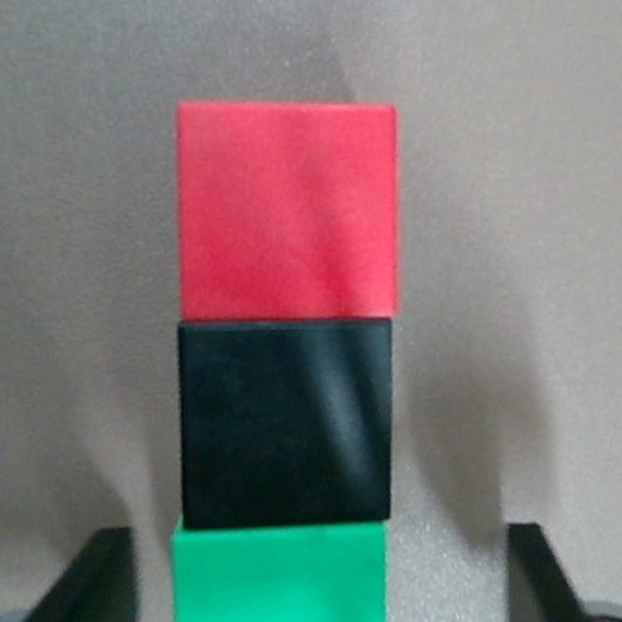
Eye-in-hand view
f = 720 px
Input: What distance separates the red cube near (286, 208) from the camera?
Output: 4.3 in from the camera.
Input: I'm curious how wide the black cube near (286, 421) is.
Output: I'd estimate 1.3 in.
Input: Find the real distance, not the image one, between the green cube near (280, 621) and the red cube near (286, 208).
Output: My estimate is 2.6 in.
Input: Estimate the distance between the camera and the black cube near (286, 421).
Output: The depth is 4.4 in.
